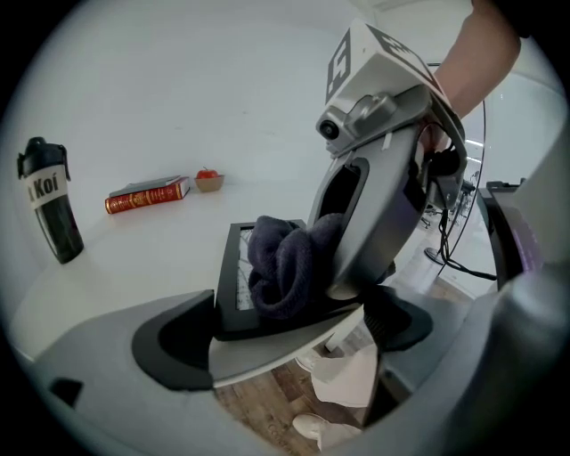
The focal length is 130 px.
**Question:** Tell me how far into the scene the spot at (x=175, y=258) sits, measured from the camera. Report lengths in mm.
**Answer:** 136

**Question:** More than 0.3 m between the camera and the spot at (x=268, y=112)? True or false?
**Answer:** True.

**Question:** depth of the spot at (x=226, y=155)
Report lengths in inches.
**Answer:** 20.0

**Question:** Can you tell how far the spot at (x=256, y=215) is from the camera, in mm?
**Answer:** 275

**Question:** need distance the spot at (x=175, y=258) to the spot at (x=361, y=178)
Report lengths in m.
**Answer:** 0.213

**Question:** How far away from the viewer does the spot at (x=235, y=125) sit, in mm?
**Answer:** 469

